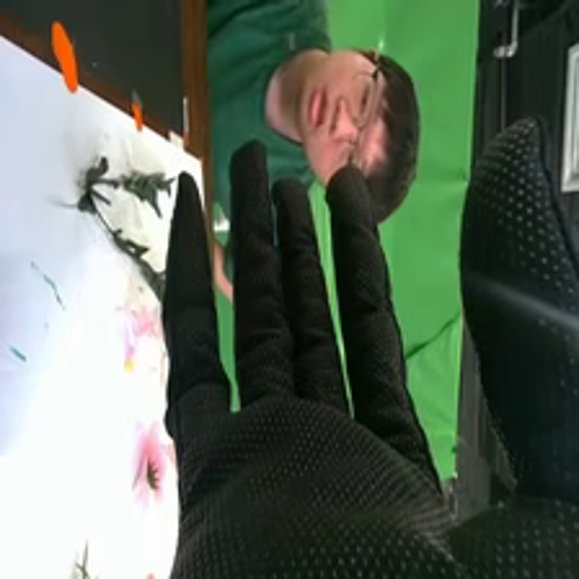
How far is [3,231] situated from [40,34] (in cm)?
6.6

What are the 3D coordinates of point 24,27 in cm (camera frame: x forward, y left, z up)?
(14.8, 13.7, 7.5)

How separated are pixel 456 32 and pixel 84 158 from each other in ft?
4.90

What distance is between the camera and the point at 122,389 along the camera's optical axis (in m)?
0.23

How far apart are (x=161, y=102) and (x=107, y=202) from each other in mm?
120

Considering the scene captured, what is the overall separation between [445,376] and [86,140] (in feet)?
5.13

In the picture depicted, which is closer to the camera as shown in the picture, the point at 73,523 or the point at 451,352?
the point at 73,523

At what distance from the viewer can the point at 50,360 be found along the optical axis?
0.533ft

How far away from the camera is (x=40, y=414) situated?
156 millimetres

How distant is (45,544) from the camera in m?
0.16

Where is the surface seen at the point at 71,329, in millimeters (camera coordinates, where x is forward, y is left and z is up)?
(178, 136, -15)

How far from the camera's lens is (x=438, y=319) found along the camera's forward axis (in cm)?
142.0

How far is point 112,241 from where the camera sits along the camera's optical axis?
8.66 inches

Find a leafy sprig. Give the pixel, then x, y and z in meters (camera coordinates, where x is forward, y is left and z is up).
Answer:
[120,239], at (0.231, 0.137, 0.022)

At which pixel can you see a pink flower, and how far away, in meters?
(151, 469), 0.280 meters

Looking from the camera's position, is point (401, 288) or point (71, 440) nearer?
point (71, 440)

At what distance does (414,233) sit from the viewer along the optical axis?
1.40 m

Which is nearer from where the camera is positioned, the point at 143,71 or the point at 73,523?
the point at 73,523

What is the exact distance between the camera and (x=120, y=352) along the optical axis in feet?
0.76
